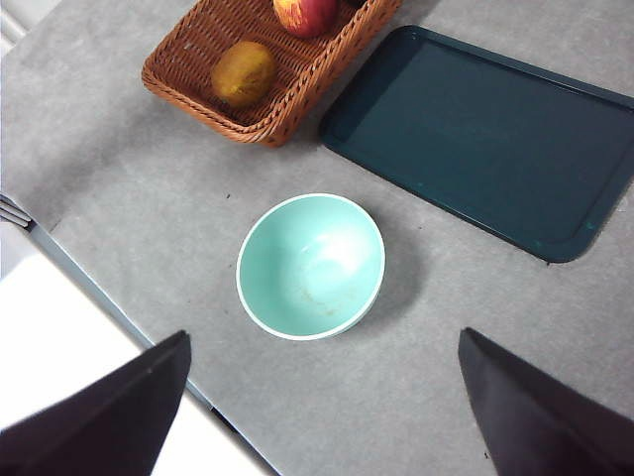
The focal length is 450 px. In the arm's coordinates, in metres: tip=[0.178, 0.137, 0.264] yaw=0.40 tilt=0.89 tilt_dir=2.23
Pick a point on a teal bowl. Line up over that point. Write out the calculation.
Teal bowl: pixel (309, 265)
Spot straight below the gripper: (421, 424)
Offset right in the image ≈ -0.086 m
Offset up in the image ≈ 0.133 m
Image right, in the arm's axes = (cos(yaw), sin(yaw)) = (cos(0.40), sin(0.40)) = (0.921, 0.389)
Image up, in the arm's axes = (-sin(yaw), cos(yaw)) = (-0.389, 0.921)
Move = offset right × image right + offset up × image up = -0.086 × (0.921, 0.389) + 0.133 × (-0.389, 0.921) = (-0.131, 0.089) m
New position = tip + move = (0.178, 0.137) + (-0.131, 0.089) = (0.047, 0.226) m
Length of the move = √((-0.131)² + 0.089²) = 0.158 m
Lined up to begin with (within 0.02 m)? 0.158 ≥ 0.02, so no
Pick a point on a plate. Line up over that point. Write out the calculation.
Plate: pixel (476, 129)
Spot straight below the gripper: (421, 424)
Offset right in the image ≈ 0.075 m
Offset up in the image ≈ 0.246 m
Image right, in the arm's axes = (cos(yaw), sin(yaw)) = (cos(0.40), sin(0.40)) = (0.921, 0.389)
Image up, in the arm's axes = (-sin(yaw), cos(yaw)) = (-0.389, 0.921)
Move = offset right × image right + offset up × image up = 0.075 × (0.921, 0.389) + 0.246 × (-0.389, 0.921) = (-0.027, 0.256) m
New position = tip + move = (0.178, 0.137) + (-0.027, 0.256) = (0.151, 0.393) m
Length of the move = √((-0.027)² + 0.256²) = 0.257 m
Lined up to begin with (within 0.02 m)? 0.257 ≥ 0.02, so no
